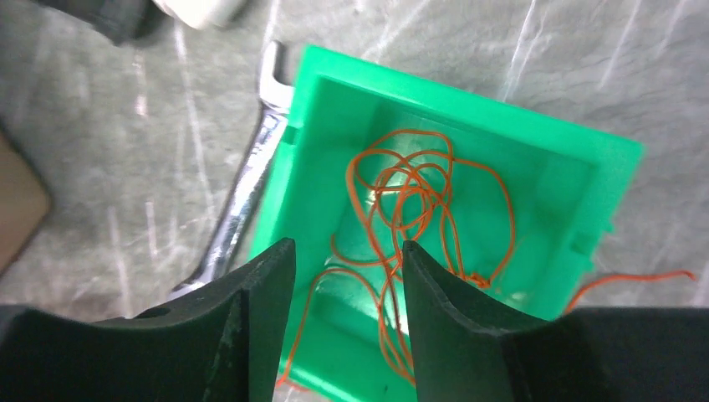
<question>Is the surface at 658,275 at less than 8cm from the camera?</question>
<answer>No.</answer>
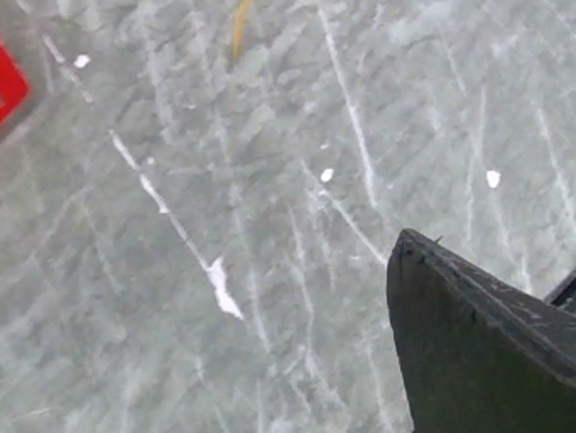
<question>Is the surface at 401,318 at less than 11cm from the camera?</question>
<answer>No.</answer>
